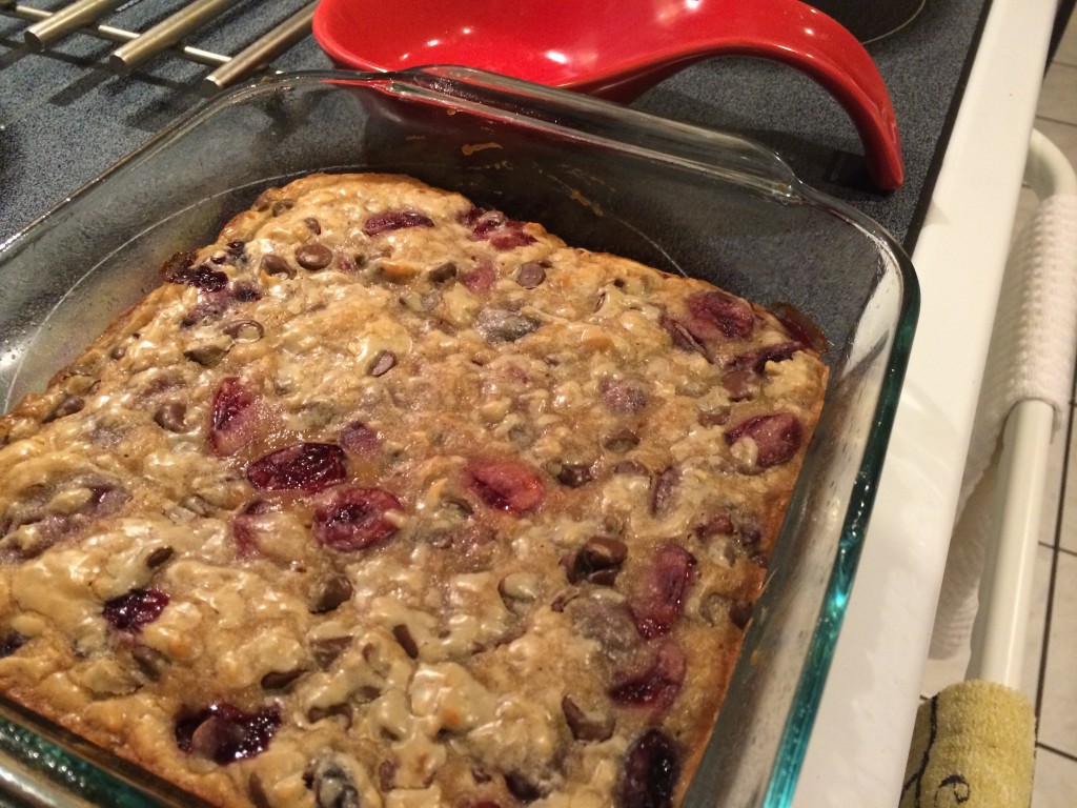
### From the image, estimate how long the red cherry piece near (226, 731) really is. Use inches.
The overall length of the red cherry piece near (226, 731) works out to 0.9 inches.

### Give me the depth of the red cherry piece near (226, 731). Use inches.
Relative to the camera, the red cherry piece near (226, 731) sits at a depth of 10.6 inches.

